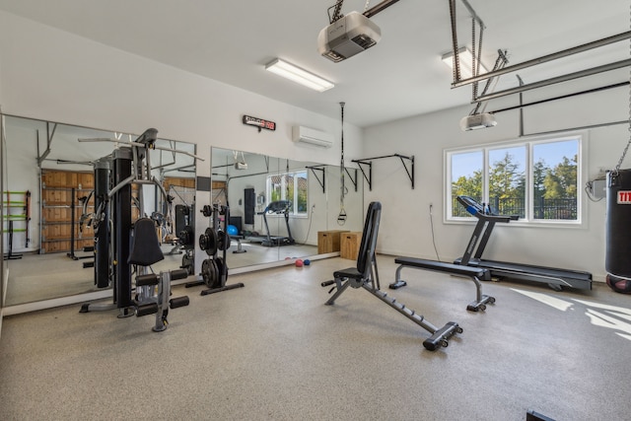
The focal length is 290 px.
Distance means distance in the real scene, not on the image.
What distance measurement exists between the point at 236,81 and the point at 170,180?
1.95 m

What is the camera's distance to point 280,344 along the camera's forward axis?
2.51 meters

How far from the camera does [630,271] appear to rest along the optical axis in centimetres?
174

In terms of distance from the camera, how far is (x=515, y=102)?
16.7 ft

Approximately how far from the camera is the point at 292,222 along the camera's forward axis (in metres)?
6.48

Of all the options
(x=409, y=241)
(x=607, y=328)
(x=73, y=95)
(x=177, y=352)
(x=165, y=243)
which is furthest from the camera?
(x=409, y=241)

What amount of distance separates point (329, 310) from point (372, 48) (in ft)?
10.9

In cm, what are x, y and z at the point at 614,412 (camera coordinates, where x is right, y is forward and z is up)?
(177, 170, -119)

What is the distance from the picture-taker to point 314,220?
269 inches

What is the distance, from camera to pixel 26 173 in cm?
340

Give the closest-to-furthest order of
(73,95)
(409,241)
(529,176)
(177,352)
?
(177,352)
(73,95)
(529,176)
(409,241)

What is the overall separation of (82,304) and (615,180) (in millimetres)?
5202

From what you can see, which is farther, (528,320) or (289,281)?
(289,281)

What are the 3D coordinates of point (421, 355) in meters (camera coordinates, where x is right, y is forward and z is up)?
(0.86, 2.34, -1.18)

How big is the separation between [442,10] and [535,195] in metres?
3.76

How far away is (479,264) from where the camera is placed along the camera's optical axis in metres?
4.89

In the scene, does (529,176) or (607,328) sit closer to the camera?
(607,328)

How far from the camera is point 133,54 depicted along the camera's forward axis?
385 cm

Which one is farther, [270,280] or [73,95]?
[270,280]

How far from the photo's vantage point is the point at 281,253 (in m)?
5.94

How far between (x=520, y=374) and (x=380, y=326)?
45.6 inches

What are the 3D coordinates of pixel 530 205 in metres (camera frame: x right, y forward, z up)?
(3.81, 5.09, 0.09)

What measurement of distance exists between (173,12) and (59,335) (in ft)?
11.1
